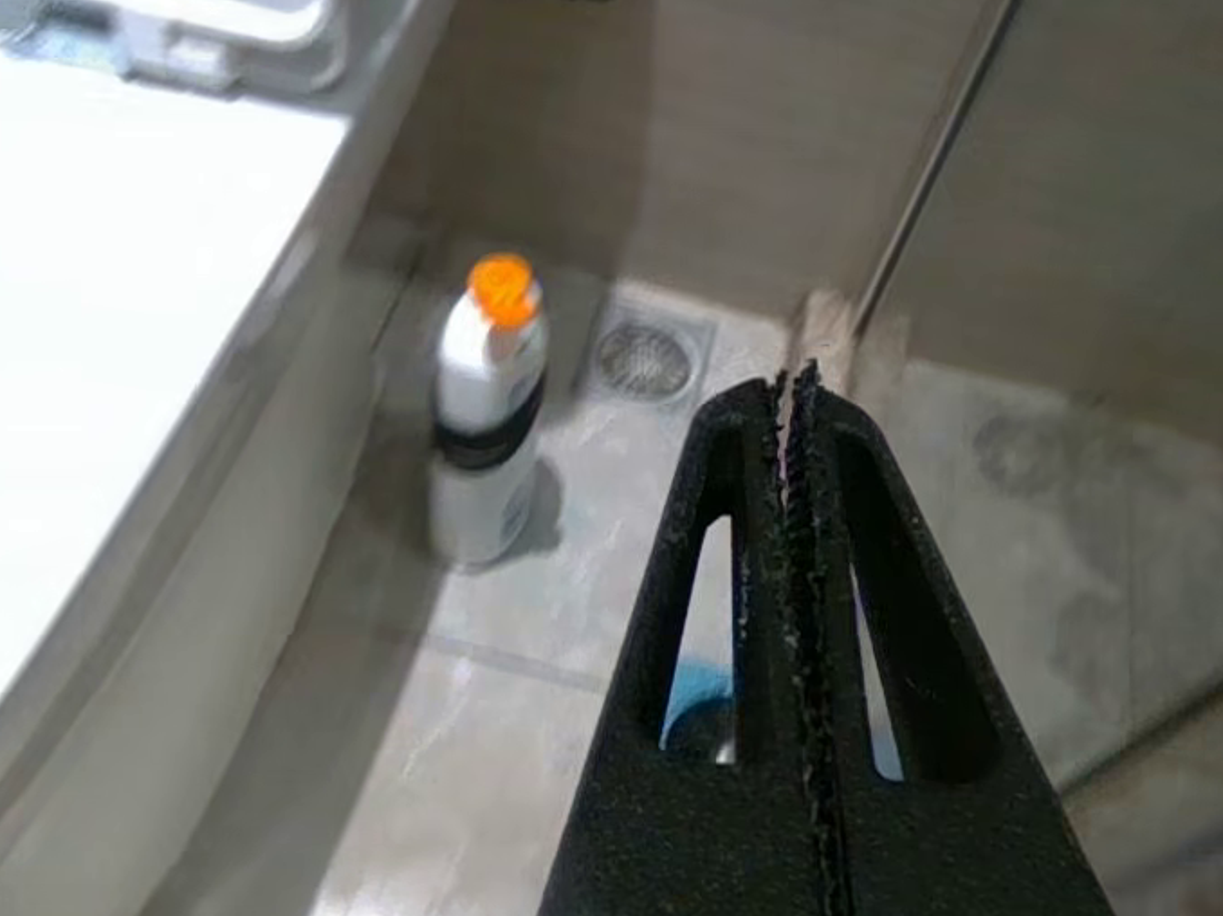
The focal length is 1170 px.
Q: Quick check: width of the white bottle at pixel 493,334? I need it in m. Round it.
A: Roughly 0.06 m.
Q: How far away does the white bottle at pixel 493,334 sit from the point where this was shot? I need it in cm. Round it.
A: Roughly 63 cm.
